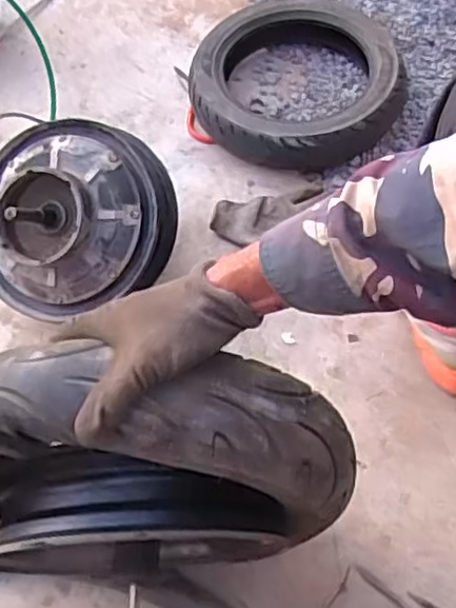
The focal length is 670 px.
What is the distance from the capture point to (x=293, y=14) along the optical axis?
3.690 feet

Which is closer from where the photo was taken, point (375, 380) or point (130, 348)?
point (130, 348)

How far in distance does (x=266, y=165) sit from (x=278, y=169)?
0.02 meters

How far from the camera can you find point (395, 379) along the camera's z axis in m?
0.89

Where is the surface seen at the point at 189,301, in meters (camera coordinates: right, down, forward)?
(-0.026, -0.004, 0.484)

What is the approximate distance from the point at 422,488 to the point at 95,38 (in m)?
0.98

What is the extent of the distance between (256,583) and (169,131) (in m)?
0.68

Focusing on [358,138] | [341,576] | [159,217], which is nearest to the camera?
[341,576]

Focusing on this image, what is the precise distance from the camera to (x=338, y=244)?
1.416 ft

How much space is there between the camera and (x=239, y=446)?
1.707ft

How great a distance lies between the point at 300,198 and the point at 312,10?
14.94 inches

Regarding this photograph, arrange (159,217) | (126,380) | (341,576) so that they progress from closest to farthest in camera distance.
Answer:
(126,380) < (341,576) < (159,217)

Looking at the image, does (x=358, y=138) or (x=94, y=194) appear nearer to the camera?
(x=94, y=194)

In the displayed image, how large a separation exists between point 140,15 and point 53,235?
2.078ft

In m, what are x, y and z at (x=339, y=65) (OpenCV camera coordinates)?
(0.200, -0.427, 1.151)

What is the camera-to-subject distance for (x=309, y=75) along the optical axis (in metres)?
1.16

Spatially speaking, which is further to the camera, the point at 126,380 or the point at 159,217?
the point at 159,217

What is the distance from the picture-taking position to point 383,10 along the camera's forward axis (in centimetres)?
119.7

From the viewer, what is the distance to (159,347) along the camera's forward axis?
0.48 metres

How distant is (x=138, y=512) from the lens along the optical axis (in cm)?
55.8

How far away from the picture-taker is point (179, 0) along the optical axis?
130.8 cm

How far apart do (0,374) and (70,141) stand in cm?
44.7

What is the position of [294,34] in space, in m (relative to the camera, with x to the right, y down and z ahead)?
(0.118, -0.487, 1.154)
